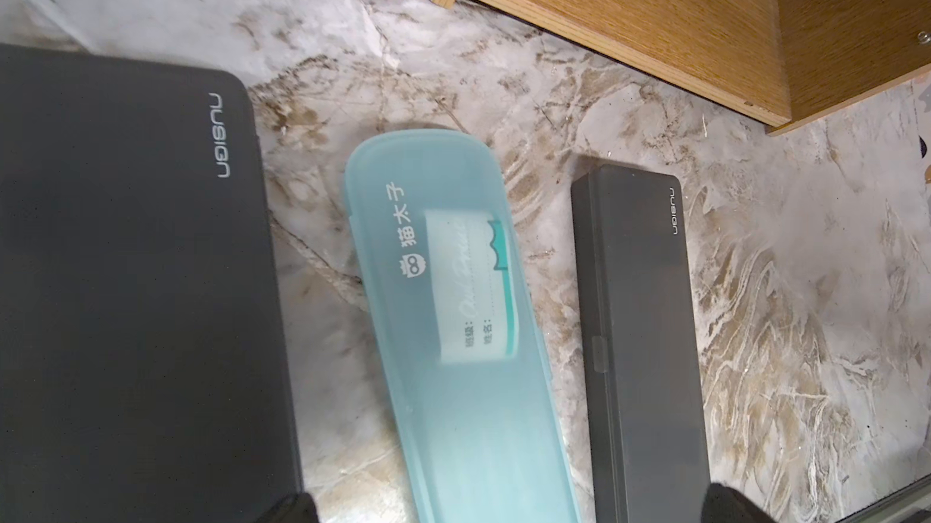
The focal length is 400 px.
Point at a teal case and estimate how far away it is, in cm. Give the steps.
Position in the image: (432, 228)
Endpoints: (390, 395), (547, 358)
Size in the image = sqrt((547 - 390)**2 + (395 - 358)**2) = 161 px
Real size ~ 7.5 cm
Distance = focal length * real size / size in the image = 400 * 7.5 / 161 = 18.6 cm
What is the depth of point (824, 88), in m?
0.317
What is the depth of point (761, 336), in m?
0.317
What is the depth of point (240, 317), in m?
0.131
